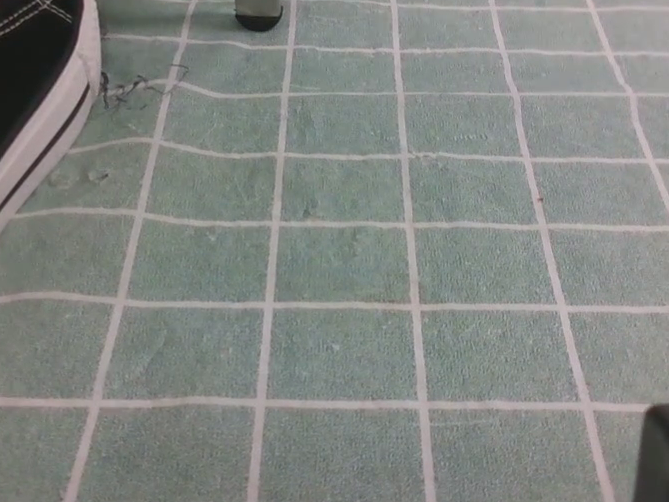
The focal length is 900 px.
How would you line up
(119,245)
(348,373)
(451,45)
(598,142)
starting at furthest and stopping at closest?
(451,45) → (598,142) → (119,245) → (348,373)

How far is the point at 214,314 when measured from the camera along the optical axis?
28.8 centimetres

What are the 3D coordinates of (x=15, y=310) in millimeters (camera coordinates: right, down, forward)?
(-101, 19, 289)

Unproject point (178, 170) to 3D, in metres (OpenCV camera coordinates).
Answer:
(-0.058, -0.030, 0.339)

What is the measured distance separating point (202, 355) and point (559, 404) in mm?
107

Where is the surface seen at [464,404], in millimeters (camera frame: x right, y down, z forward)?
(38, 45, 262)

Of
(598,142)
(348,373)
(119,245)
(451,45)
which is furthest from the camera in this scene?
(451,45)

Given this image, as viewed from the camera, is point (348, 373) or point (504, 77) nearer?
point (348, 373)

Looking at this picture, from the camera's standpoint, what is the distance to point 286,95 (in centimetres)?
37.5

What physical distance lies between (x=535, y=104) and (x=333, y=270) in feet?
0.413

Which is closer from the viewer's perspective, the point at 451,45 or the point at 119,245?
the point at 119,245

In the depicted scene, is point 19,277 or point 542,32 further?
point 542,32

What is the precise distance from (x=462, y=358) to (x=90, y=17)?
20.8 centimetres

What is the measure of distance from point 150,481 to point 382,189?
0.139 meters

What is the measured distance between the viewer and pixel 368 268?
0.992 ft

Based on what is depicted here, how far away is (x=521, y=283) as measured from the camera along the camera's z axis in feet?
0.977

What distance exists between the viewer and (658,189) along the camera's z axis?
33.3 cm

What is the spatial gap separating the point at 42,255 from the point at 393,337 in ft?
0.400

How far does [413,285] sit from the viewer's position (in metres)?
0.297

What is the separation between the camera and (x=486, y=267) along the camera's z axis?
30.3 cm

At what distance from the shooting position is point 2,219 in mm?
315

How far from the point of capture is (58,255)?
0.306 m

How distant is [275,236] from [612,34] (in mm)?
198
